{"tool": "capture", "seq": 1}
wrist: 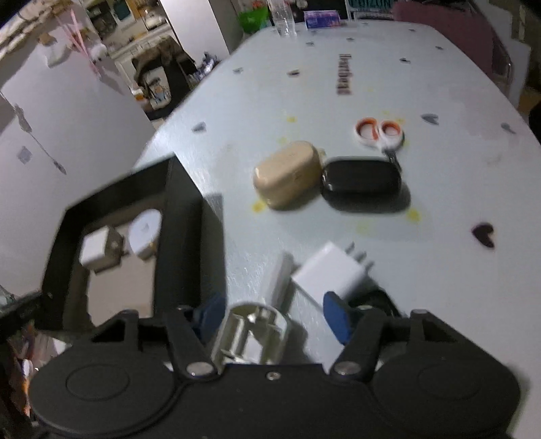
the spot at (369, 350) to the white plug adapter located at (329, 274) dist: 4.5 inches.
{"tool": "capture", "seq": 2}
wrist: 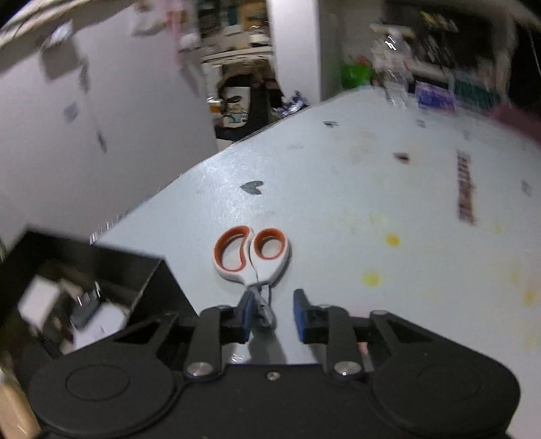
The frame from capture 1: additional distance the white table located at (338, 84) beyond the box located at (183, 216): 5.8 inches.
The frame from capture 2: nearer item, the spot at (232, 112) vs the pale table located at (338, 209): The pale table located at (338, 209).
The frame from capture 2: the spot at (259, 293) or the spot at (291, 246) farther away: The spot at (291, 246).
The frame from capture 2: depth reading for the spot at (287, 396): 1.8 inches.
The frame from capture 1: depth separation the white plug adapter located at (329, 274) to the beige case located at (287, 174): 1.9 inches.
